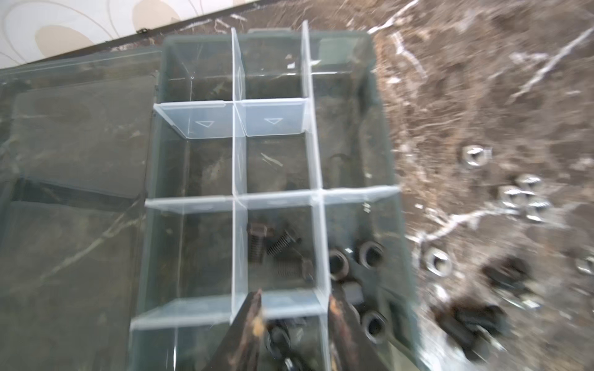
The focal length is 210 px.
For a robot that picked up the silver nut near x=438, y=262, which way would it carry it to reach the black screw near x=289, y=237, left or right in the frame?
Left.
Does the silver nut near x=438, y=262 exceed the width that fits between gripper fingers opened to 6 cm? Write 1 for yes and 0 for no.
0
